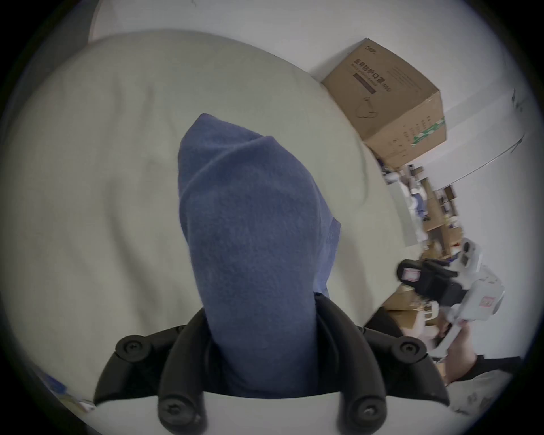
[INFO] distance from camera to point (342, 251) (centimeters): 27.3
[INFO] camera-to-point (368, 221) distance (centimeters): 36.6
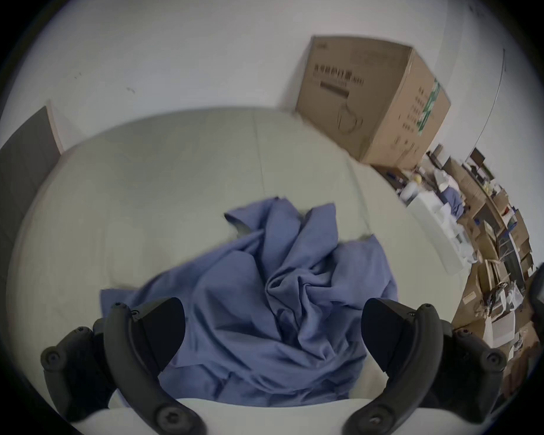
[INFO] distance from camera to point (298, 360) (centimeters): 14.3
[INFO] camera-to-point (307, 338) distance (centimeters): 16.1
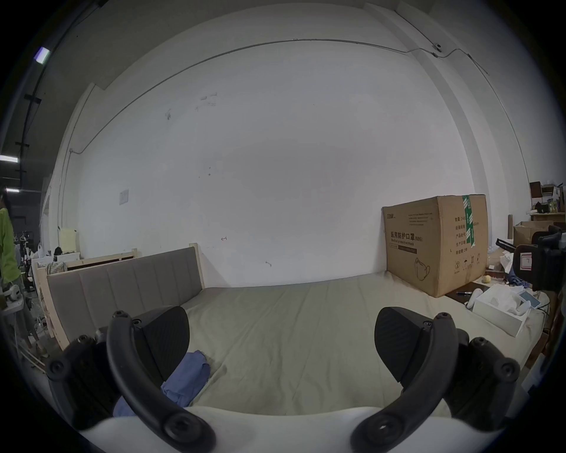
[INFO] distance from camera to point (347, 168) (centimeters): 118.4
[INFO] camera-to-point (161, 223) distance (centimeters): 133.7
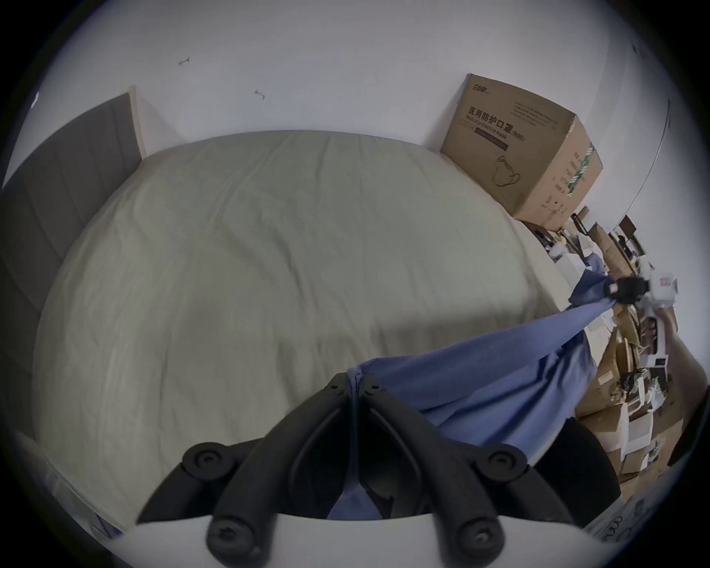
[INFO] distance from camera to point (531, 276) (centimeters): 41.6
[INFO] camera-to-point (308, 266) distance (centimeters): 29.2
